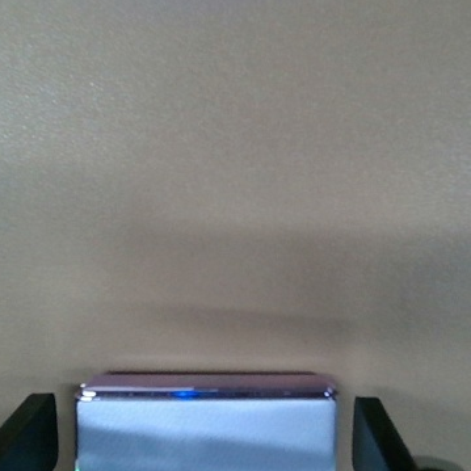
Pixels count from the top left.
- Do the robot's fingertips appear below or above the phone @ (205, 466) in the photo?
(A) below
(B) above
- B
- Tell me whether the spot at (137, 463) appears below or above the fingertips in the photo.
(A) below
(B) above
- A
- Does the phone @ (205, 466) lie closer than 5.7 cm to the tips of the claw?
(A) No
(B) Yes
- B
